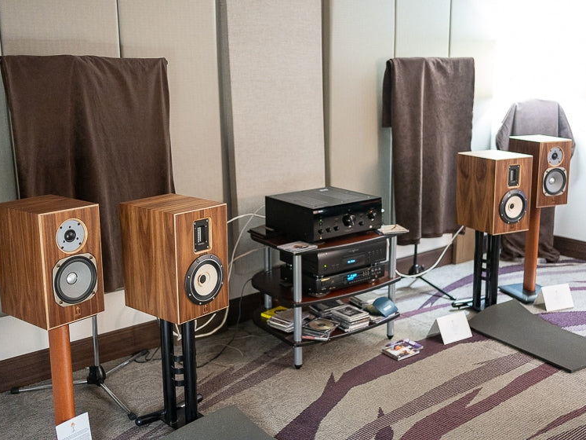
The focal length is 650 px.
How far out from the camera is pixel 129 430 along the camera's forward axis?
2383mm

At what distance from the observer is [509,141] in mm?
3605

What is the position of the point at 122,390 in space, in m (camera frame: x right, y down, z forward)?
(-0.70, 0.71, 2.68)

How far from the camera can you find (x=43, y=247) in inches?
76.9

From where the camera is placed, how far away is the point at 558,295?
3427mm

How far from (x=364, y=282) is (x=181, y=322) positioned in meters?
1.06

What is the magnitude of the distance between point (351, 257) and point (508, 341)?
0.87 meters

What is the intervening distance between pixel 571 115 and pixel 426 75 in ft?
3.86

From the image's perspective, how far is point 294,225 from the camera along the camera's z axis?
9.30 ft

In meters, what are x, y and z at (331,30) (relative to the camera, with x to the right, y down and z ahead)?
(0.20, -0.98, 3.33)

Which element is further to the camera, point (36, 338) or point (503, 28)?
point (503, 28)

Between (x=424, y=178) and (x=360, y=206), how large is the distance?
1040 mm

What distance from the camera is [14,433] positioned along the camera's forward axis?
7.77ft

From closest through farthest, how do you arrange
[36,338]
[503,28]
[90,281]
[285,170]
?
1. [90,281]
2. [36,338]
3. [285,170]
4. [503,28]

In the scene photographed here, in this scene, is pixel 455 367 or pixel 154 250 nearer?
pixel 154 250

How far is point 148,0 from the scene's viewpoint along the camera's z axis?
274cm

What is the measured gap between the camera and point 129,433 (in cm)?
237

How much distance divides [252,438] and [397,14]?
96.1 inches

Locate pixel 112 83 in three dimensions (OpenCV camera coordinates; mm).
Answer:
(-724, -546, 2599)

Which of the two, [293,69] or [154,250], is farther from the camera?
[293,69]

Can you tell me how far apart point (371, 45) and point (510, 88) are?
1.27m

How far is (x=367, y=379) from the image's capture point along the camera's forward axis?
8.94 feet

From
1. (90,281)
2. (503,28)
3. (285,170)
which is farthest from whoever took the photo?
(503,28)
